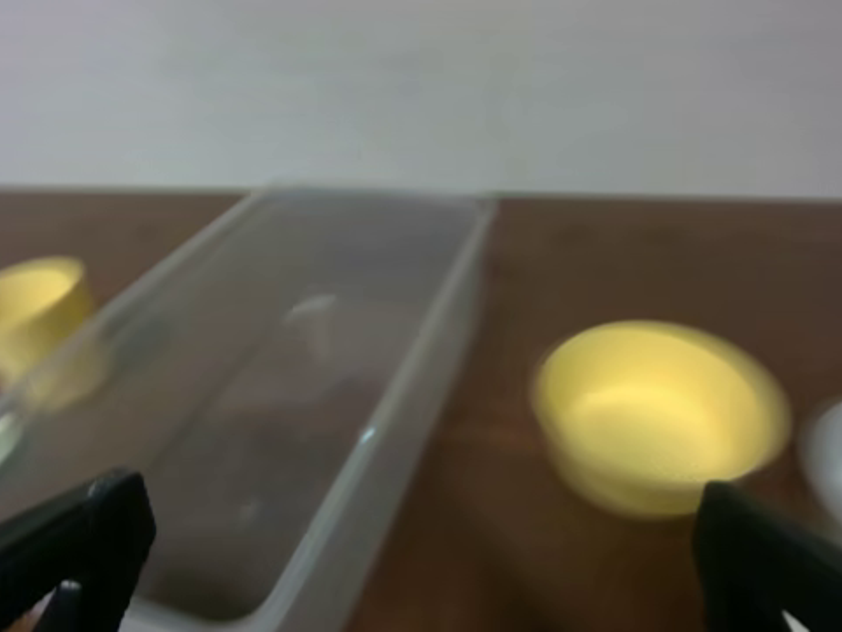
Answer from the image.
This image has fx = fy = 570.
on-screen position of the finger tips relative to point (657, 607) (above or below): above
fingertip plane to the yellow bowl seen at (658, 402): 23.1 cm
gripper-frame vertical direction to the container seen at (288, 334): down
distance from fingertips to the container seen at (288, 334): 37.0 cm
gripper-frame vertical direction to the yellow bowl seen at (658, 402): down
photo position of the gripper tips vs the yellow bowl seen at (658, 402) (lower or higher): lower
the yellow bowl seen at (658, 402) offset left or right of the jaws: 15.2 cm right
